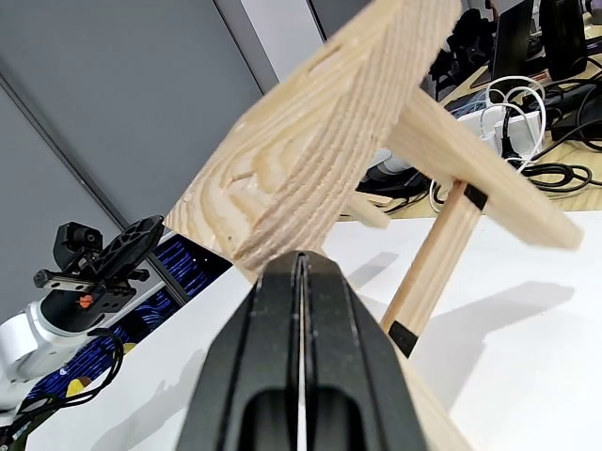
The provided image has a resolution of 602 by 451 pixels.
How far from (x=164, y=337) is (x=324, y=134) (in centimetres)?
61.5

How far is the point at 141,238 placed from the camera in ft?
0.891

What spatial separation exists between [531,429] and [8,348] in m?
0.461

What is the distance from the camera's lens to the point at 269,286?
0.075 metres

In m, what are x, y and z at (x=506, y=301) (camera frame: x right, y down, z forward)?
(0.209, 0.061, 0.289)

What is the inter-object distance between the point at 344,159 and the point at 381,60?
5.1cm

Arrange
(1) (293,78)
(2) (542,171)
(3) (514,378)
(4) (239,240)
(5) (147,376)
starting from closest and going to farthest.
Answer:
(4) (239,240) → (1) (293,78) → (3) (514,378) → (2) (542,171) → (5) (147,376)

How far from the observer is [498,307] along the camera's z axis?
288mm

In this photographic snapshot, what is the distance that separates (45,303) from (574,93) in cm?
88.7

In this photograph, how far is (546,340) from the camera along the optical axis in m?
0.240

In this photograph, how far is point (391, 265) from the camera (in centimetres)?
42.7

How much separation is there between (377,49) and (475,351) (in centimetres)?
26.3

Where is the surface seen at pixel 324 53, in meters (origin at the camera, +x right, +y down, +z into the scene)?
(0.014, -0.108, 0.163)

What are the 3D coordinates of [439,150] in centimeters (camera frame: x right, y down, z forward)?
(8.5, -5.5, 17.4)

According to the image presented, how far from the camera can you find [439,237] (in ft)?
0.603

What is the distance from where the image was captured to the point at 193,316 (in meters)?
0.614

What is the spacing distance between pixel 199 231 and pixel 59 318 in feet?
0.805

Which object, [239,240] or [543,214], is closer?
[239,240]

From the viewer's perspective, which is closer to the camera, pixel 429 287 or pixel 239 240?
pixel 239 240

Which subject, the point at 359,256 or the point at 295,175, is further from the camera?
the point at 359,256

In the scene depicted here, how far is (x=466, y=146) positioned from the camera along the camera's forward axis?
17.4cm

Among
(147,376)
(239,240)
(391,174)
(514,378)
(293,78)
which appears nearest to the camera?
(239,240)

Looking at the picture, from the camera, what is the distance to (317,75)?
14.7 centimetres
